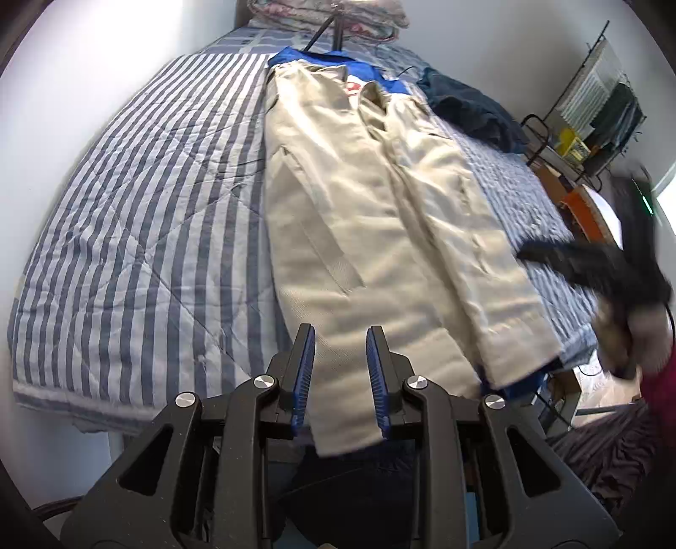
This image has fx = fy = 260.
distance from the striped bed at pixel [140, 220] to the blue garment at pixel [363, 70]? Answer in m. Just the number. 0.568
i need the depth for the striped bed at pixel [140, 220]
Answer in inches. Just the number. 8.1
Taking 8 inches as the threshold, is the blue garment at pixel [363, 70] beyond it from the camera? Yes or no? Yes
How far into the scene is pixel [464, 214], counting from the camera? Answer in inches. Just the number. 11.7
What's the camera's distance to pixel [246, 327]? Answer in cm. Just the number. 19.4
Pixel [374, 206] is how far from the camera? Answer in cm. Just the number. 25.6
